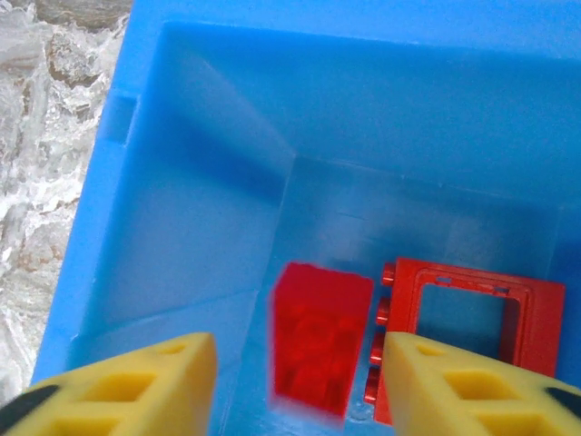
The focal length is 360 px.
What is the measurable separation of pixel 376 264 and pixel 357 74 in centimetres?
10.4

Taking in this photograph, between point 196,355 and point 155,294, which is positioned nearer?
point 196,355

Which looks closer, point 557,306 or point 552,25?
point 552,25

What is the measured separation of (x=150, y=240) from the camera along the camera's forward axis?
0.10 metres

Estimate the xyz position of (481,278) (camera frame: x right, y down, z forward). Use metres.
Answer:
(0.069, 0.022, 0.131)

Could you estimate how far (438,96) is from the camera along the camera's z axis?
3.43 inches

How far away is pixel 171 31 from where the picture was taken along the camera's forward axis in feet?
0.28

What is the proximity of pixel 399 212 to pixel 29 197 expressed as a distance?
0.24 meters

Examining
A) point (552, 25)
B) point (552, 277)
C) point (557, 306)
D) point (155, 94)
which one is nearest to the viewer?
point (552, 25)

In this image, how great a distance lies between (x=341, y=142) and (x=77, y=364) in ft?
0.37

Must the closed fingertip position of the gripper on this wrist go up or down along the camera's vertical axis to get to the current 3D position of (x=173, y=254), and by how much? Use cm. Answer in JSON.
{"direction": "up", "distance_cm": 2.4}

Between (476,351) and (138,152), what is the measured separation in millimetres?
154

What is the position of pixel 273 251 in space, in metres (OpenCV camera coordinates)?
(-0.011, 0.017, 0.182)

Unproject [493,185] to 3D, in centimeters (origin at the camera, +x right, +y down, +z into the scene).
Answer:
(8.2, -1.4, 14.7)

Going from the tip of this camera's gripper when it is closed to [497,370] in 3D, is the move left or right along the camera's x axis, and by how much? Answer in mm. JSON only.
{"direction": "right", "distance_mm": 38}

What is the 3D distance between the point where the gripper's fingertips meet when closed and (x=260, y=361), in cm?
9.6

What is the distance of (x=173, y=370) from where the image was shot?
69mm

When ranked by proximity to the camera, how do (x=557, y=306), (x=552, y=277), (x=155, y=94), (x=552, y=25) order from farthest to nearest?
(x=552, y=277) > (x=557, y=306) > (x=155, y=94) > (x=552, y=25)

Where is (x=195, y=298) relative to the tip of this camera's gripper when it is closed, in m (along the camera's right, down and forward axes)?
(-0.036, -0.007, 0.031)

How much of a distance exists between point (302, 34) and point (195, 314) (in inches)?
3.83

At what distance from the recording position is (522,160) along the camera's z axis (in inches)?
4.46

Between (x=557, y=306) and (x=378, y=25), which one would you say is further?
(x=557, y=306)

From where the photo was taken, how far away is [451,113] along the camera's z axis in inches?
3.70

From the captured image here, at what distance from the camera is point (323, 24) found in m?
0.07

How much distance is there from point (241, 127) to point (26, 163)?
0.651ft

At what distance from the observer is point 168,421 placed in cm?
6.3

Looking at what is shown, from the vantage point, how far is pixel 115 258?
0.286ft
